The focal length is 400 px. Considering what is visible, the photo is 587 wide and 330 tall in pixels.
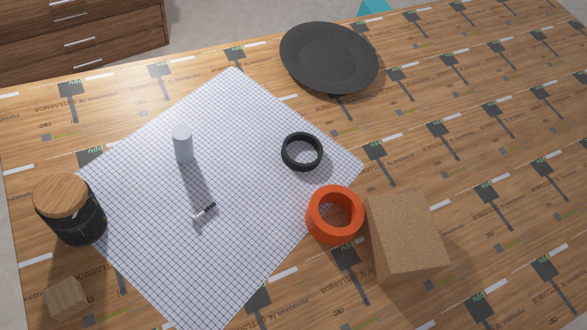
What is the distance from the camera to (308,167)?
0.849 meters

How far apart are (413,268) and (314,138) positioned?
0.345 metres

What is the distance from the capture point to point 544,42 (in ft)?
4.152

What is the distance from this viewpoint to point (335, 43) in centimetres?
109.5

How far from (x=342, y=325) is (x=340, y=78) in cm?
60.3

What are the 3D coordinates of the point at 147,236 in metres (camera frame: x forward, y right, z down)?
(0.735, -0.270, 0.133)

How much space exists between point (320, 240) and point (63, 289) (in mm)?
446

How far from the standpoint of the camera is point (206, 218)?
0.772 m

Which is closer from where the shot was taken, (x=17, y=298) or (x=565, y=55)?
(x=565, y=55)

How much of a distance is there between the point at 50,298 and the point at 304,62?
2.473ft

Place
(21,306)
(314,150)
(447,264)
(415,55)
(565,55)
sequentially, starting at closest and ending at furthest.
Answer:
(447,264)
(314,150)
(415,55)
(565,55)
(21,306)

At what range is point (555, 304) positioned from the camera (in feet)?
2.618

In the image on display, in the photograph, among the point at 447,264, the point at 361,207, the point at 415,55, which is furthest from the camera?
the point at 415,55

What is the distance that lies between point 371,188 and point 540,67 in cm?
74.4

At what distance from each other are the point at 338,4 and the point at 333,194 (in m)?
2.268

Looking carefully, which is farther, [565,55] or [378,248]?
[565,55]

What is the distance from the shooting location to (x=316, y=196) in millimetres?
782

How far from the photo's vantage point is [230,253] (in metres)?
0.743

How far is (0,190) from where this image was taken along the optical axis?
1.681 meters

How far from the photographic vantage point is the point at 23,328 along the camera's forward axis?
1433mm

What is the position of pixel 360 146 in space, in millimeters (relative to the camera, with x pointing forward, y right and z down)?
(927, 157, -44)

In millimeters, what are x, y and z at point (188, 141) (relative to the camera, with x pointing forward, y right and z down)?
(766, -203, -45)
